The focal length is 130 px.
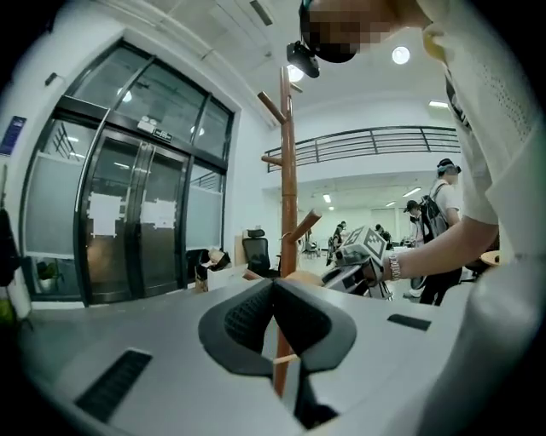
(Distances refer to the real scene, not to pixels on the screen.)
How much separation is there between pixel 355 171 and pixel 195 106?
4.211 metres

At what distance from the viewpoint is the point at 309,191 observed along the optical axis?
3990mm

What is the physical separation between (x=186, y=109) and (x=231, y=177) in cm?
199.2

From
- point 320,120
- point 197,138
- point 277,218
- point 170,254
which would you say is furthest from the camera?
point 277,218

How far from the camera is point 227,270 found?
2079 millimetres

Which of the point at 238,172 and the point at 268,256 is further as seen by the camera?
the point at 238,172

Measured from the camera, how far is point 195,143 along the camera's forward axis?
2368 millimetres

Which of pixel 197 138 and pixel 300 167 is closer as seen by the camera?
pixel 197 138

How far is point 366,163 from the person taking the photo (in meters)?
2.583

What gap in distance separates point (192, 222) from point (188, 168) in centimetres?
110.6

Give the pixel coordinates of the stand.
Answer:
(289, 171)

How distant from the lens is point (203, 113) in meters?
2.412

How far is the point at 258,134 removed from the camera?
12.703 feet

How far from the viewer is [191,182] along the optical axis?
2380 millimetres

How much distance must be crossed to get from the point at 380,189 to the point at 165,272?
5.442m

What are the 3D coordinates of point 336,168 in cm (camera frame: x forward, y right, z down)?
(297.0, 163.3, -124.5)

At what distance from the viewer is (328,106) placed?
10.440 feet

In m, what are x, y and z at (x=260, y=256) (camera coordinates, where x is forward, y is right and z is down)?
(2.235, -0.209, 0.714)
